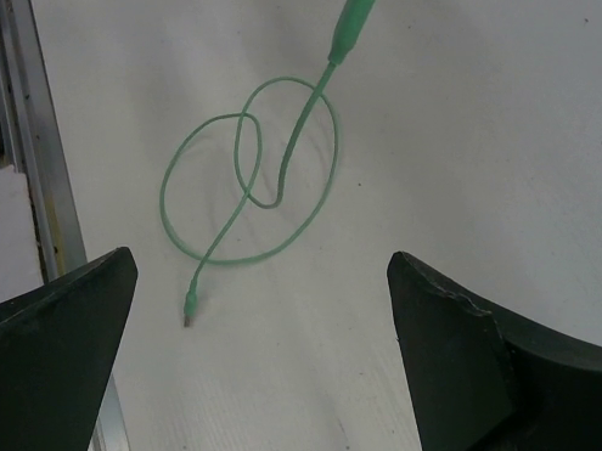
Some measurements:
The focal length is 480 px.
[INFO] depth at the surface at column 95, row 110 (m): 0.484
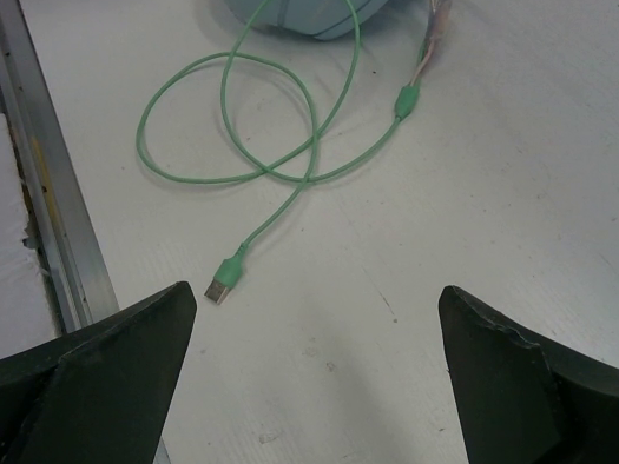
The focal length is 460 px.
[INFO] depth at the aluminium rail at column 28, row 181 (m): 0.388
